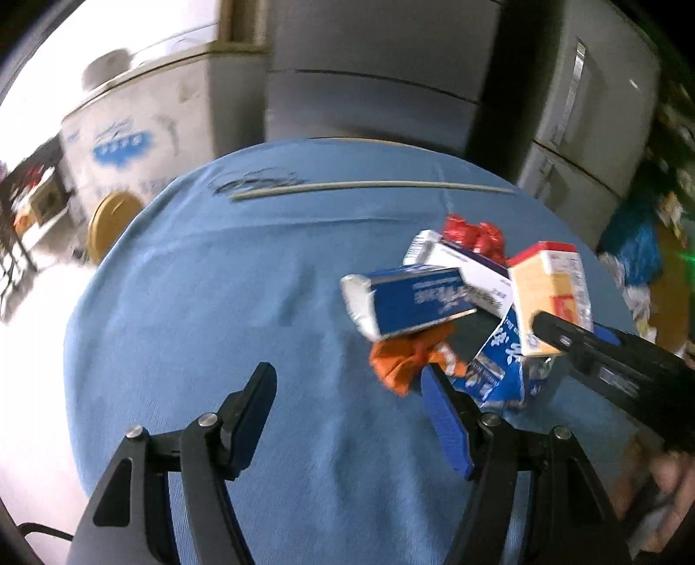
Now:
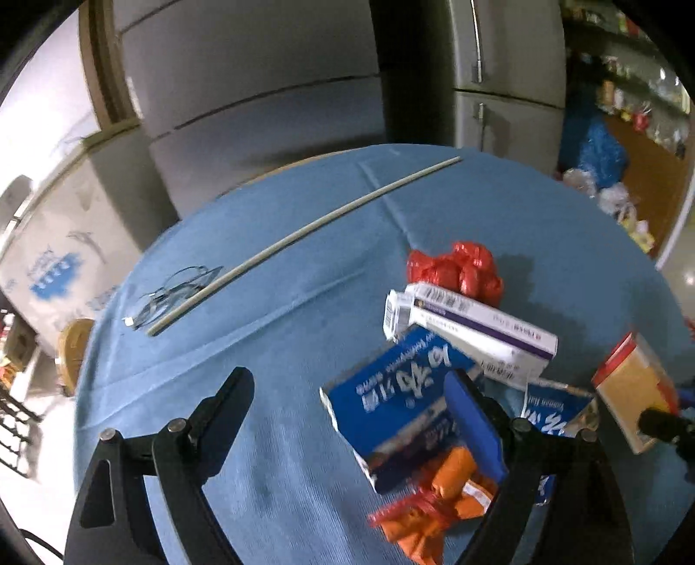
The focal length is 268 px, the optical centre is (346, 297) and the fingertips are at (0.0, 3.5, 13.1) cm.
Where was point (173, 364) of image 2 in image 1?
[247, 219]
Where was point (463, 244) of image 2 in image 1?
[488, 224]
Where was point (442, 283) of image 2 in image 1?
[464, 237]
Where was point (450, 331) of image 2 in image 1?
[459, 263]
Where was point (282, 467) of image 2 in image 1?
[311, 305]
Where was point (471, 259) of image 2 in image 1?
[489, 234]
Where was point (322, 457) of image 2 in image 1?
[345, 307]
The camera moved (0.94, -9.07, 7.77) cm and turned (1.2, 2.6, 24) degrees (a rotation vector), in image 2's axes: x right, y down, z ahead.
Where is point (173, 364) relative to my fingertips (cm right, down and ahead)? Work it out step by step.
Match in image 1: (247, 219)
Lens distortion: too large to triangulate
Estimated depth ≈ 21.3 cm
Right of the camera ≈ -16.8 cm
Down from the camera ≈ 6.5 cm
From the fingertips = (right, down, depth) - fingertips = (-16.8, 6.5, 21.3) - (0.0, 3.5, 13.1) = (-16.8, 3.0, 8.2) cm
Would the fingertips close on that exact spot? no
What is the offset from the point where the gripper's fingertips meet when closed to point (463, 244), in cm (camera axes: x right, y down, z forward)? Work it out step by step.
Match in image 1: (488, 224)
Lens distortion: too large to triangulate
Estimated depth ≈ 19.3 cm
Right of the camera ≈ 9.1 cm
Down from the camera ≈ -4.1 cm
From the fingertips = (right, down, depth) - fingertips = (9.1, -4.1, 19.3) - (0.0, 3.5, 13.1) = (9.1, -7.6, 6.2) cm
Would the fingertips close on that exact spot? no
